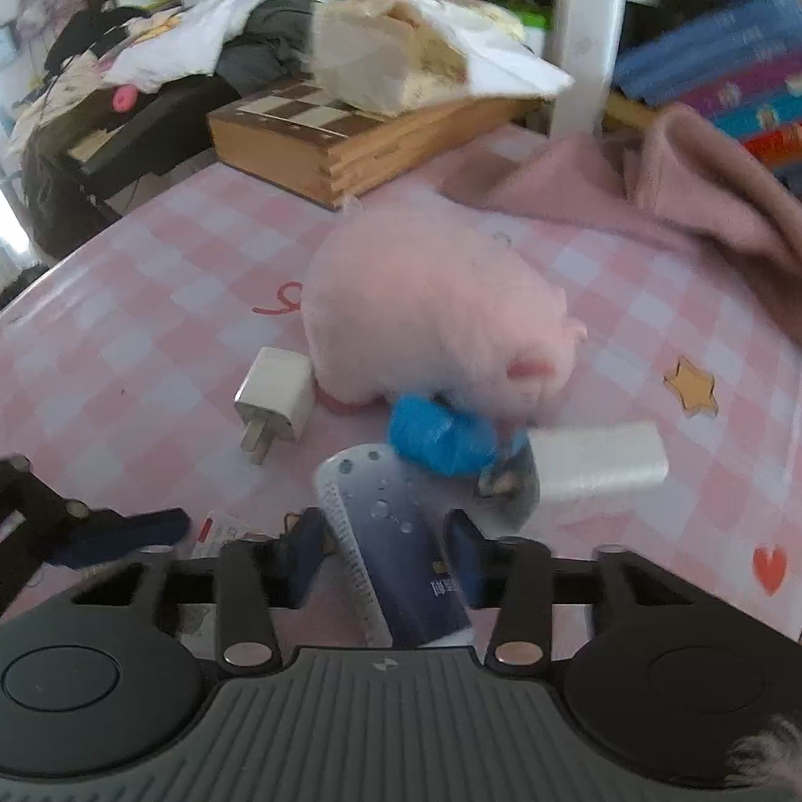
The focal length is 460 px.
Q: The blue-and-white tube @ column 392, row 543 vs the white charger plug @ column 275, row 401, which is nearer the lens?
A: The blue-and-white tube
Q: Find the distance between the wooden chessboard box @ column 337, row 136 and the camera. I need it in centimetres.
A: 24.4 cm
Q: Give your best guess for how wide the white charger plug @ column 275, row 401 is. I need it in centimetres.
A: 3.0 cm
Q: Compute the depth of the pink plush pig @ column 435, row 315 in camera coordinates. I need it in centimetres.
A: 15.3 cm
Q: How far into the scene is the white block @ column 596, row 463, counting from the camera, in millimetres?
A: 136 mm
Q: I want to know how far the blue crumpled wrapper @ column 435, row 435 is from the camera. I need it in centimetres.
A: 15.8 cm
